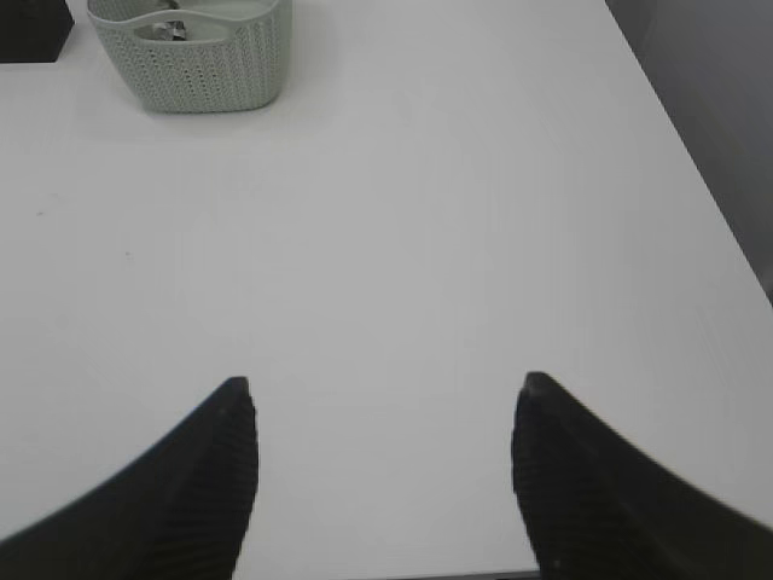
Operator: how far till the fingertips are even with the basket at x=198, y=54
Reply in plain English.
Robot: The fingertips would draw even with the basket after a forward move of 0.386m.
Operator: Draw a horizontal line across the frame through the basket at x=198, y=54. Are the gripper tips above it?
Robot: No.
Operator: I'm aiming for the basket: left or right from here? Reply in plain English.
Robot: The lateral correction needed for the basket is to the left.
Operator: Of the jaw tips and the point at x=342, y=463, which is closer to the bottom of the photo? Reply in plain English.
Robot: The point at x=342, y=463 is closer to the bottom edge than the jaw tips.
